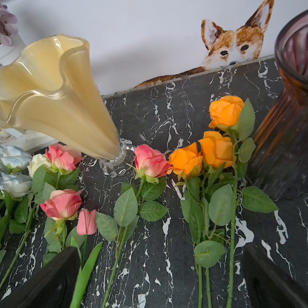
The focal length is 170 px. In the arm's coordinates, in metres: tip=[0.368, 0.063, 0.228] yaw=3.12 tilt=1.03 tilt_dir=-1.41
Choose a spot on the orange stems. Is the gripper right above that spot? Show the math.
Orange stems: at (232, 240)
Spot straight below the gripper: (198, 262)
Gap right in the picture ≈ 0.052 m
Gap up in the picture ≈ 0.026 m
Picture right, in the arm's axes = (cos(yaw), sin(yaw)) = (cos(3.12), sin(3.12)) = (-1.000, 0.022)
Picture up, in the arm's axes = (-sin(yaw), cos(yaw)) = (-0.022, -1.000)
Move = gap right × picture right + gap up × picture up = 0.052 × (-1.000, 0.022) + 0.026 × (-0.022, -1.000) = (-0.053, -0.025) m
Target = tip + move = (0.368, 0.063) + (-0.053, -0.025) = (0.315, 0.038) m
Length of the move = √((-0.053)² + (-0.025)²) = 0.059 m
Lined up (within 0.02 m)? 0.059 ≥ 0.02, so no
